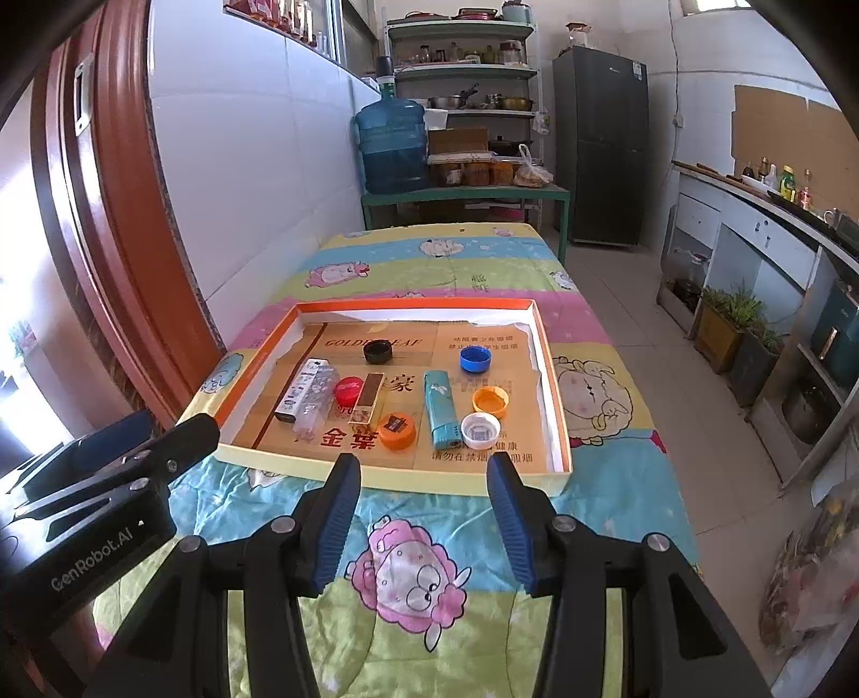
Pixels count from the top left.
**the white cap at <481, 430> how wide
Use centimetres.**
I'd put it at 3.1 centimetres.

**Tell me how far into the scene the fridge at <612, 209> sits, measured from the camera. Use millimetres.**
Around 1813 millimetres.

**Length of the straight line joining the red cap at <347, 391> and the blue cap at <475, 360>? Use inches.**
Estimated: 5.1 inches.

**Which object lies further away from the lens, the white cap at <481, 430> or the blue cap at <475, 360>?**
The blue cap.

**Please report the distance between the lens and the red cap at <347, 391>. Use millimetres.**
Looks like 294 millimetres.

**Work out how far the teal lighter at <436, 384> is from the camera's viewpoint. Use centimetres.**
Looks like 29.0 centimetres.

